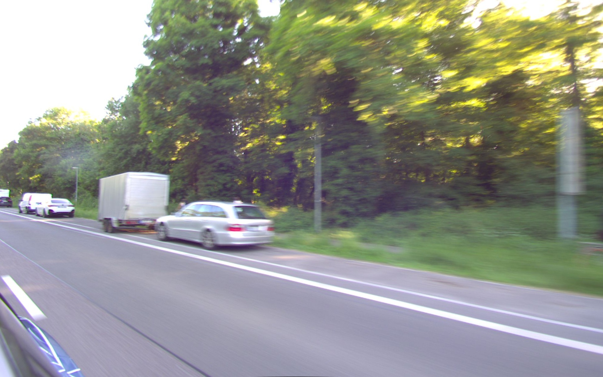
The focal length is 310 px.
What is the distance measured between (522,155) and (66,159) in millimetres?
63752

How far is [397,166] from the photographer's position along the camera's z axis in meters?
18.5

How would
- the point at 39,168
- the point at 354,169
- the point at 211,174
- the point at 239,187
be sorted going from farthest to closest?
1. the point at 39,168
2. the point at 239,187
3. the point at 211,174
4. the point at 354,169

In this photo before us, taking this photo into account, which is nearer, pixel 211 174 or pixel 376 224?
pixel 376 224

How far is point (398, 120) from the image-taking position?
2068 cm

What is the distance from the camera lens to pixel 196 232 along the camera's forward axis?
31.6 ft

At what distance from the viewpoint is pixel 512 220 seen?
11.3 m

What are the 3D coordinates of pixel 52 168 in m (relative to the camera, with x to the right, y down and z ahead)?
(-35.22, -2.66, 45.18)

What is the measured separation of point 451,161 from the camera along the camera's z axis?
15820mm

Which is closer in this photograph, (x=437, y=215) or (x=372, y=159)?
(x=437, y=215)

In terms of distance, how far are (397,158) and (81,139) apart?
50.5 m

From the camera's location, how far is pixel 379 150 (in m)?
14.2

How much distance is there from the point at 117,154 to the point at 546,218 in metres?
37.1

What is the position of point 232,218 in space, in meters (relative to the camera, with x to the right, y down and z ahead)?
(-1.82, 0.84, 8.82)

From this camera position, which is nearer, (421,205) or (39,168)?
(421,205)

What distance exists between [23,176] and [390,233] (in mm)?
63743

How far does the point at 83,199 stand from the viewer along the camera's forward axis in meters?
40.8

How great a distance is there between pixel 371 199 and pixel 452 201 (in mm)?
4890

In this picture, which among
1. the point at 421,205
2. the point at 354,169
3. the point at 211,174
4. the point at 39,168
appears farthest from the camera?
the point at 39,168

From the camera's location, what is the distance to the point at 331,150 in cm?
1620

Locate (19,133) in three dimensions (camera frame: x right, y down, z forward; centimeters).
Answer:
(-4495, -858, 5074)

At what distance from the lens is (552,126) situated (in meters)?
25.2

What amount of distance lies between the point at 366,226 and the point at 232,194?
1167 cm
